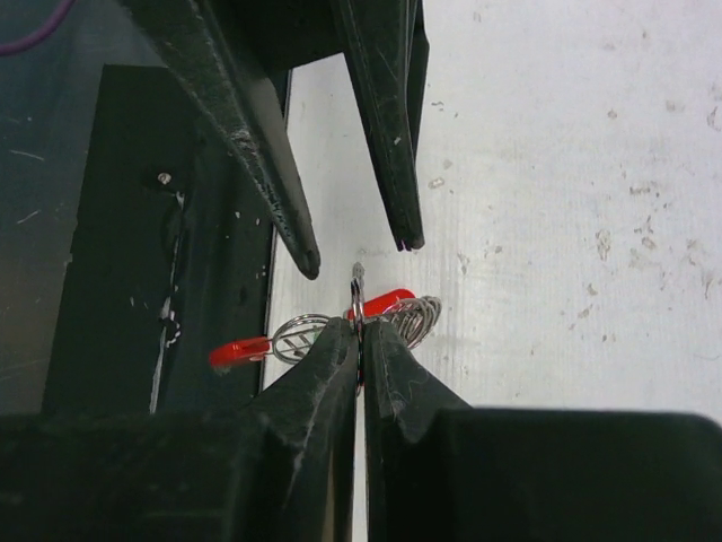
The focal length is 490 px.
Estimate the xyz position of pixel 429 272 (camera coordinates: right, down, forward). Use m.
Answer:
(0.046, 0.001, 0.330)

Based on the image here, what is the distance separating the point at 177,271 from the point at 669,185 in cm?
35.0

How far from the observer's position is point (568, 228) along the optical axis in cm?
33.7

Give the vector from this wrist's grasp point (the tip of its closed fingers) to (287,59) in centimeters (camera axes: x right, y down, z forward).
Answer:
(-2.5, -9.1, 1.9)

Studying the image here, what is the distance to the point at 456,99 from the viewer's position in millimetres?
359

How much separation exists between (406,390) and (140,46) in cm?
37.8

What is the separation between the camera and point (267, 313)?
1.062 feet

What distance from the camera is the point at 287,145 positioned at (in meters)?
0.154

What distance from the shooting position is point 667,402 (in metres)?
0.312

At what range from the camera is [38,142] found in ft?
1.140

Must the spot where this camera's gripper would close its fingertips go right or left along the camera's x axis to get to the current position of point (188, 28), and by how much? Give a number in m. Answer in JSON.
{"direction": "left", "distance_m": 0.040}

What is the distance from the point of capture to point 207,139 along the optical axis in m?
0.348

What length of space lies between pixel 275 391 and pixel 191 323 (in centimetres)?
25.0

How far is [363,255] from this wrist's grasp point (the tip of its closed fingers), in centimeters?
18.5

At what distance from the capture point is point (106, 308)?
0.322 m

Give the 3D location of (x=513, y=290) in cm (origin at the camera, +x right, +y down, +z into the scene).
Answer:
(10.3, 1.3, 32.8)

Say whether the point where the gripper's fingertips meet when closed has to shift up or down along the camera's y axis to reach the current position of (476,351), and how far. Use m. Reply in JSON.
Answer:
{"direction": "down", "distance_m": 0.035}

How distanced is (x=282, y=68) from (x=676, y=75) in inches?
13.41

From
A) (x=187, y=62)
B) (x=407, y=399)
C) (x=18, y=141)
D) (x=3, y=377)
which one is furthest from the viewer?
(x=18, y=141)

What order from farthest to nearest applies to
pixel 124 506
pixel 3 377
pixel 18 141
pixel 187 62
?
1. pixel 18 141
2. pixel 3 377
3. pixel 187 62
4. pixel 124 506

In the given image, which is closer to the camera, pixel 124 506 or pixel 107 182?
pixel 124 506

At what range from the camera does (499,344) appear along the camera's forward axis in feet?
1.048

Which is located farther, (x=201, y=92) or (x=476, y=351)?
(x=476, y=351)

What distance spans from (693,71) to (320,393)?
420 mm

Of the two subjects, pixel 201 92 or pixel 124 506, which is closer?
pixel 124 506

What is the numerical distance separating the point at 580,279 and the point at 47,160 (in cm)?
37.8

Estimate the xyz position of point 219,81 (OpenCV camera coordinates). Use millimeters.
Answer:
(-34, -46, 119)
